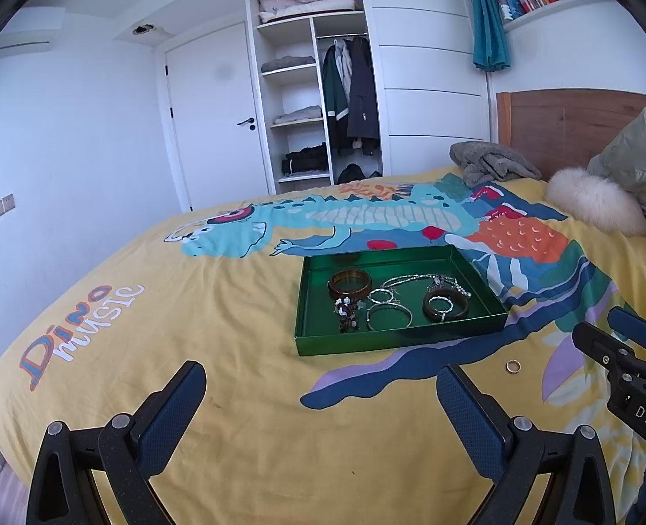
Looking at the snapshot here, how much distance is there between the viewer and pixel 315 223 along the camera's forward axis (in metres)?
0.774

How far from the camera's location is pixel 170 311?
1.515ft

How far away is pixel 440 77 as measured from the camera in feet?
4.156

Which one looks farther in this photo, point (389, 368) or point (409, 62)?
point (409, 62)

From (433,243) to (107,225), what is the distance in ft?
6.778

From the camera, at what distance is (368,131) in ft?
4.968

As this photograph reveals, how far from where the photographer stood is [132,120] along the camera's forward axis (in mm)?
1656

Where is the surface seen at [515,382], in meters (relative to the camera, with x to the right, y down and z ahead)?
(0.234, 0.139, 0.246)

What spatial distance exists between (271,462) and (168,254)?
708 mm

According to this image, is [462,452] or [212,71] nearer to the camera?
[462,452]

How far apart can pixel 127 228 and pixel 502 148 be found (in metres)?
2.388

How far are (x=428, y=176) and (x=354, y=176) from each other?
0.716 m

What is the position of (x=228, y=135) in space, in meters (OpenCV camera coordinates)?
(-0.811, -1.111, 2.084)

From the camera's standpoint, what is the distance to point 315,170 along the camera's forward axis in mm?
1783

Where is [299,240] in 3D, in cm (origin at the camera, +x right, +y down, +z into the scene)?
(-5.8, -5.6, 68.3)

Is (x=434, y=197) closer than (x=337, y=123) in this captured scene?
Yes

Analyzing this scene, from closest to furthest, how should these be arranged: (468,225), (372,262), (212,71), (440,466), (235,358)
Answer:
1. (440,466)
2. (235,358)
3. (372,262)
4. (468,225)
5. (212,71)

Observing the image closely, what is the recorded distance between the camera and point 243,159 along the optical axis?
85.66 inches

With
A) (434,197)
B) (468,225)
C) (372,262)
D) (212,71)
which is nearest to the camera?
(372,262)

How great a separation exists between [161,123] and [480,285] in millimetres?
2775

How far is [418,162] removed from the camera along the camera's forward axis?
1.544 meters

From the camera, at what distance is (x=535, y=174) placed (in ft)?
2.415

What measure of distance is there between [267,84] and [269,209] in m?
1.197
